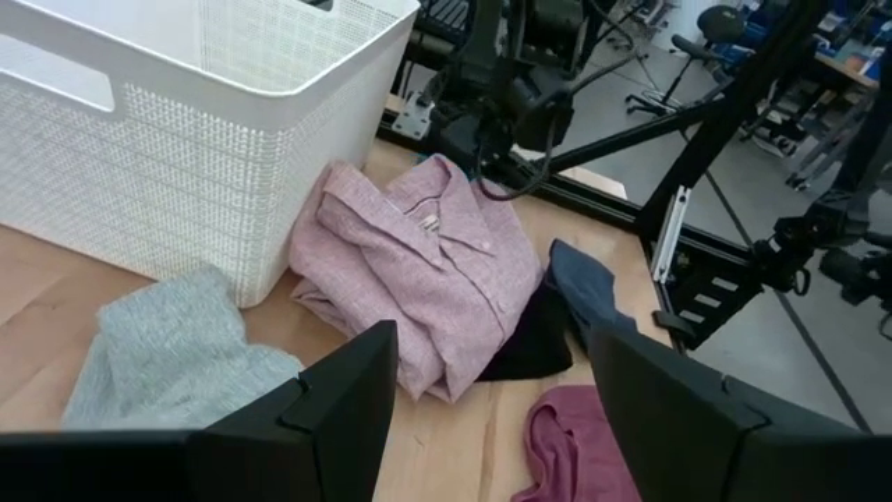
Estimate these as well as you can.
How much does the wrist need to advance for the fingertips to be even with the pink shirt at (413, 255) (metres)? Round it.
Roughly 0.27 m.
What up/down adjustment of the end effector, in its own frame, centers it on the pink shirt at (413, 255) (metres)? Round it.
Down 0.08 m.
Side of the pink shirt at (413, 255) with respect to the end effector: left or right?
Left.
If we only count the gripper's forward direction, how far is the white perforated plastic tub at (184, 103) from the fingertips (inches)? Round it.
Roughly 7 in.
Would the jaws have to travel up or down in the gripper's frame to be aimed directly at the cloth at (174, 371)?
Down.
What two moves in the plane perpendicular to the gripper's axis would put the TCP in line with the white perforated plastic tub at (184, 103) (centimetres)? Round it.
Left 17 cm, then up 5 cm.
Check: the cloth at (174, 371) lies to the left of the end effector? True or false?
True.
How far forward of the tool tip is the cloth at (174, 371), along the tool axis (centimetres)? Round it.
Roughly 16 cm.
